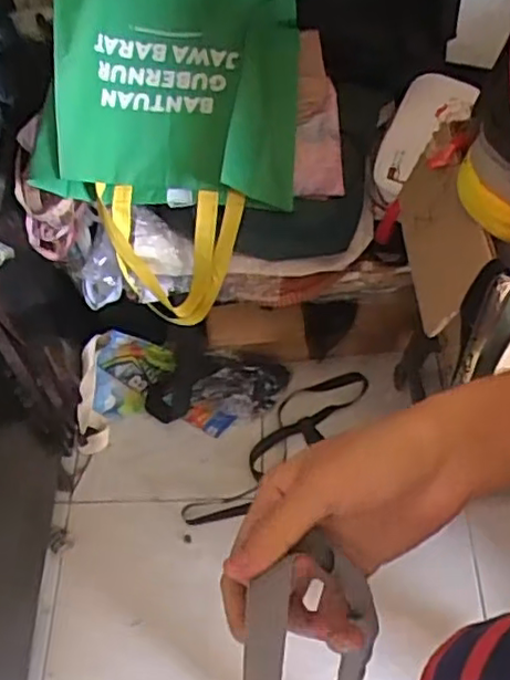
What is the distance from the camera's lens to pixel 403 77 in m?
1.244

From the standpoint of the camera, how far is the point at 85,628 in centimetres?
126.3

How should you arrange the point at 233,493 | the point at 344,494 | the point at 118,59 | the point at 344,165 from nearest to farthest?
the point at 344,494 < the point at 118,59 < the point at 344,165 < the point at 233,493

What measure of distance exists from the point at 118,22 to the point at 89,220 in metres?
0.319

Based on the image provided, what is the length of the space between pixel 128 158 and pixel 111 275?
0.201m

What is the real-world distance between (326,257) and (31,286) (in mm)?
608

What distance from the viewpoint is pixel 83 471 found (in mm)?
1456

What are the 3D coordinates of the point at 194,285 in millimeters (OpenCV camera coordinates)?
(-104, -93, 1203)

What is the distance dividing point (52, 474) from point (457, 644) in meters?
1.056

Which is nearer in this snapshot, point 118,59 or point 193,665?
point 118,59

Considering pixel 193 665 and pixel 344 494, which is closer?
pixel 344 494

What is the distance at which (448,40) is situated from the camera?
1.209 meters

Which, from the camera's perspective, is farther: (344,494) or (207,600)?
(207,600)

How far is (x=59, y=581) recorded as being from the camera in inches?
51.71

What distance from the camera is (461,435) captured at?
318 millimetres

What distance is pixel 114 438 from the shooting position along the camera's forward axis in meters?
1.468

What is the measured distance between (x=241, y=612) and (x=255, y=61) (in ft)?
3.086

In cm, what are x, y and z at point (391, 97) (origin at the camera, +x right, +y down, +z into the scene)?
(24.5, -43.6, 126.6)

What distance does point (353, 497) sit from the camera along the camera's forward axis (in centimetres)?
30.7

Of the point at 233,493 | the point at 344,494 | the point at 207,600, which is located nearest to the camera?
the point at 344,494

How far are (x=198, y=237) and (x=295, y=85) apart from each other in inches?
11.13

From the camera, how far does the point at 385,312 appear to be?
1422mm

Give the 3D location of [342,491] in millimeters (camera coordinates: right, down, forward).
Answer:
(38, 66, 308)
